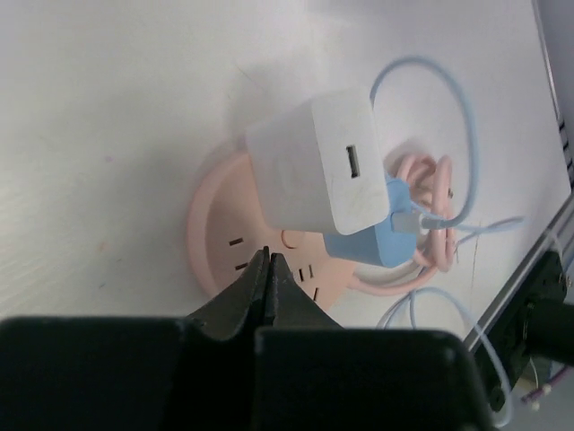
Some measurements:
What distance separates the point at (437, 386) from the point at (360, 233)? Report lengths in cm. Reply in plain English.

About 14.7 centimetres.

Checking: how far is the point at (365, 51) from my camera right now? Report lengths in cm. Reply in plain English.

I'd say 25.3 centimetres.

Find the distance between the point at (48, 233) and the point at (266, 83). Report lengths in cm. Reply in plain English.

They're about 13.9 centimetres apart.

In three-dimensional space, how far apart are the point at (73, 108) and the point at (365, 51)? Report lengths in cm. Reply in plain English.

Somewhere around 19.5 centimetres.

